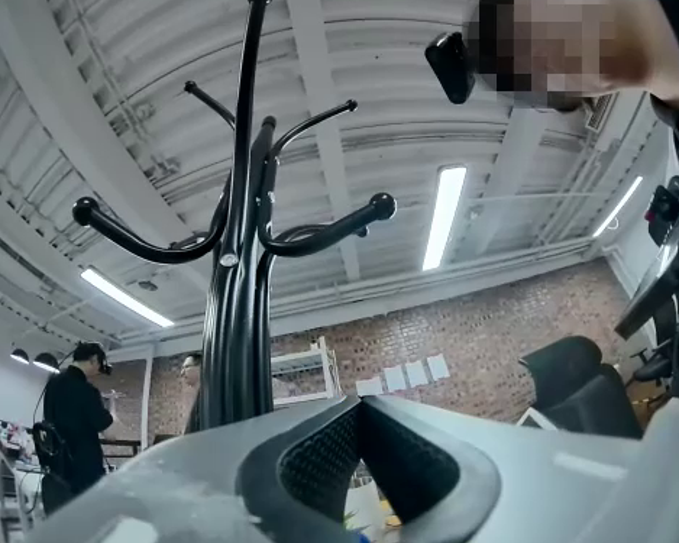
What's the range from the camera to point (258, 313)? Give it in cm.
15.8 cm
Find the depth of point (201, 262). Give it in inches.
83.2 in
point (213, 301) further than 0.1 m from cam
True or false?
True
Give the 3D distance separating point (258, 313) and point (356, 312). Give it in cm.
288.5 cm
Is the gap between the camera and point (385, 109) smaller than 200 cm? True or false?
True
